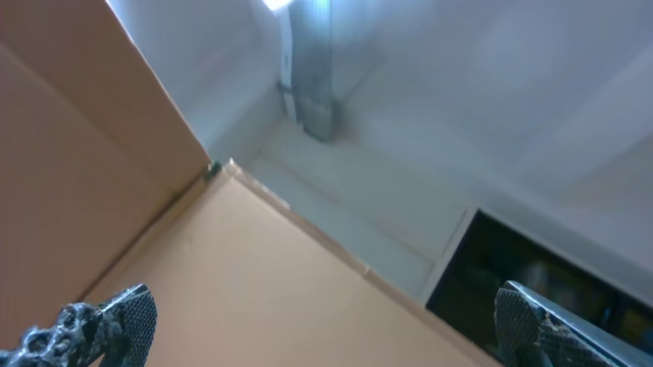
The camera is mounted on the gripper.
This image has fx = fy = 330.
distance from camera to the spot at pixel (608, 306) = 2.49 metres
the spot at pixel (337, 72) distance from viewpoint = 2.58 metres
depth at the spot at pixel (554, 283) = 2.55 metres
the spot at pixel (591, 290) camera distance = 2.53 metres
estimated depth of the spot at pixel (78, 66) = 0.49 metres
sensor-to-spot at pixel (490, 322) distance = 2.44 metres
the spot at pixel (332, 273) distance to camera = 0.90 metres
